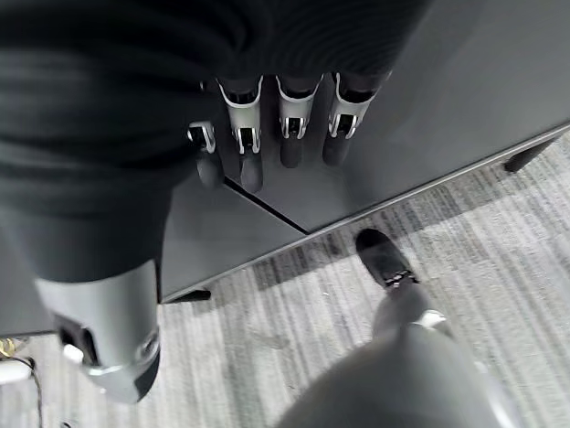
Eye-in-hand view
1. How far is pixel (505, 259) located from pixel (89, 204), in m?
Roughly 0.622 m
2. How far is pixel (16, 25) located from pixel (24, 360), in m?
Roughly 1.189 m
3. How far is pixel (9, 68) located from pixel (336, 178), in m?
Roughly 0.216 m
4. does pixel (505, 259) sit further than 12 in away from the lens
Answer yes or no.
Yes
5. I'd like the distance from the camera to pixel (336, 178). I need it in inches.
Roughly 9.4 in
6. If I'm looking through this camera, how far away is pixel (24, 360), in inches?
Roughly 32.2 in
